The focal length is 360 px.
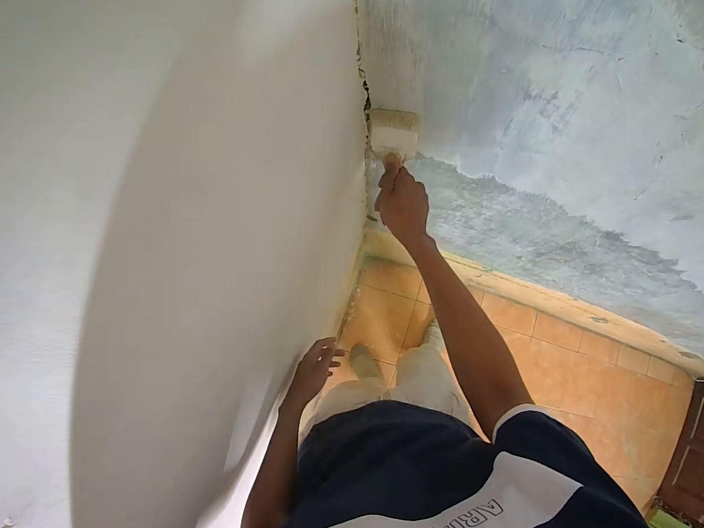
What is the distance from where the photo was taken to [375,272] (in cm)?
157.5

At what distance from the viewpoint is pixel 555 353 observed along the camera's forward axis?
1.433 m

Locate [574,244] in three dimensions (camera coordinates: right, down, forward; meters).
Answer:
(0.514, -0.057, 0.703)

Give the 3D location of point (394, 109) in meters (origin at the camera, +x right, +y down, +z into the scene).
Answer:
(0.066, -0.230, 0.493)

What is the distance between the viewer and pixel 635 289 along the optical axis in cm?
76.5

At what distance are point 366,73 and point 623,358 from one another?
6.038 feet

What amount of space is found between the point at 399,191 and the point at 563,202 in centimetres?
33.1

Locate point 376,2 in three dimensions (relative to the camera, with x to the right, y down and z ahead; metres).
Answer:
(0.033, -0.274, 0.296)

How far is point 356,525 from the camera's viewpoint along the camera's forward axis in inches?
9.48

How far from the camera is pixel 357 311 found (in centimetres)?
153.8

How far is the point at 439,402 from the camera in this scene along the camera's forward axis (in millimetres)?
629

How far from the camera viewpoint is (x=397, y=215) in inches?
20.02

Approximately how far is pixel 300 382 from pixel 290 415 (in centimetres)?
6.4

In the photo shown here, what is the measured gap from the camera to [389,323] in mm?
1517

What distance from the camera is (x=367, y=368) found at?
1.431 meters
